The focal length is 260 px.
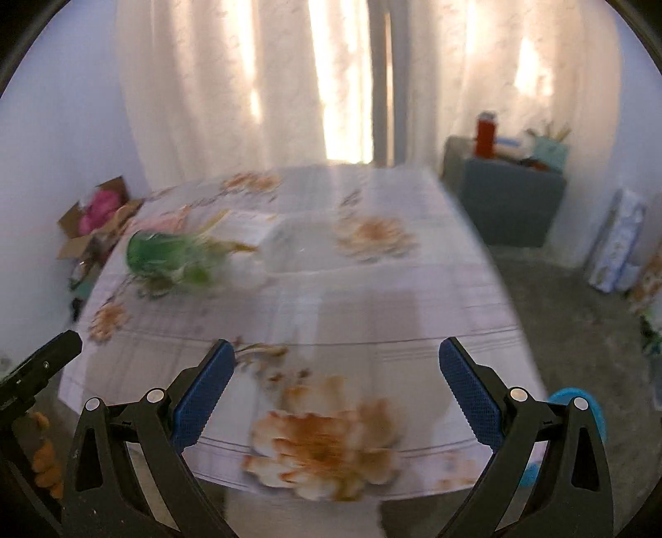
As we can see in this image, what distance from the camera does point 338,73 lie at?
0.831m

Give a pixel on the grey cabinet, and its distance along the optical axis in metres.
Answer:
[509, 207], 0.937 metres

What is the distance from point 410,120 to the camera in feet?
3.053

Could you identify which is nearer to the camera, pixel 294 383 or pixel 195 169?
pixel 294 383

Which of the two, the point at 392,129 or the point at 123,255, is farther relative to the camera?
the point at 392,129

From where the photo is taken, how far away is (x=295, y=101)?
912 millimetres

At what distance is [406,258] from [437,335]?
4.55 inches

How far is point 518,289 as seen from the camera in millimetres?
866

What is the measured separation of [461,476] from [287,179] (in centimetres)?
54.8

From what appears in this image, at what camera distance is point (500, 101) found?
87.6cm

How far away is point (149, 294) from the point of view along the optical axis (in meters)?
0.293

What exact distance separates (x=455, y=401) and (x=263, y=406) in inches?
6.62

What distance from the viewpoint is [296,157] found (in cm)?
110.0

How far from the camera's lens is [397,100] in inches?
34.15

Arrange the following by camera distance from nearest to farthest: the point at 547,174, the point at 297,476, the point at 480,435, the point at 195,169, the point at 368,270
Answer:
the point at 480,435, the point at 297,476, the point at 368,270, the point at 547,174, the point at 195,169

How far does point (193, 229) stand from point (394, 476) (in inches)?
18.13

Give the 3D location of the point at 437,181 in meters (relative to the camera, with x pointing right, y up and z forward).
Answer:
(0.197, 0.193, 0.472)

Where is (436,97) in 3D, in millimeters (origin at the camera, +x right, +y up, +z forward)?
(423, 789, 869)
